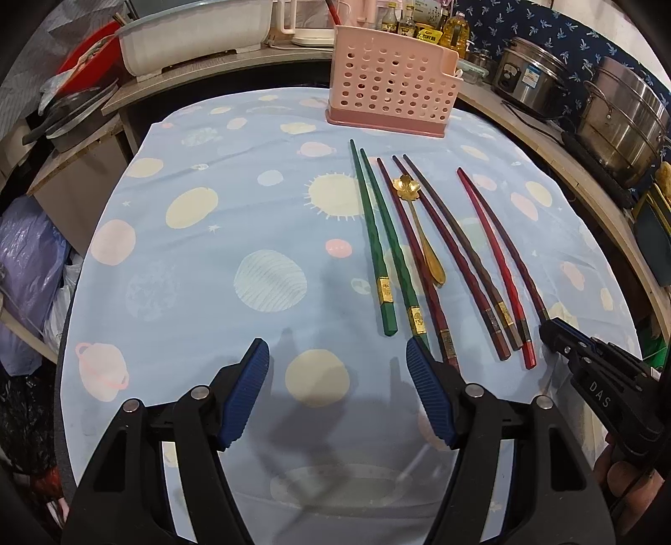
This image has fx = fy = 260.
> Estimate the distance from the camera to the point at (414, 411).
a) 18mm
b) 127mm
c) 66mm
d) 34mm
b) 127mm
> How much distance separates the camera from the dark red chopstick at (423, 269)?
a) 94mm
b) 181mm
b) 181mm
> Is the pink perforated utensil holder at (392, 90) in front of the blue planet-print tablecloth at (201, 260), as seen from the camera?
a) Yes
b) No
b) No
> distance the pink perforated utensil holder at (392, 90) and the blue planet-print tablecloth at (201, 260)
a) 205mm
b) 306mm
b) 306mm
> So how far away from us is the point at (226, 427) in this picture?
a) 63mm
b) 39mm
a) 63mm
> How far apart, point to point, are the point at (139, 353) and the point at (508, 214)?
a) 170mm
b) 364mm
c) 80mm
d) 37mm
b) 364mm
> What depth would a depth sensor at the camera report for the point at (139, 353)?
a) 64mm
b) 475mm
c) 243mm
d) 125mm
d) 125mm
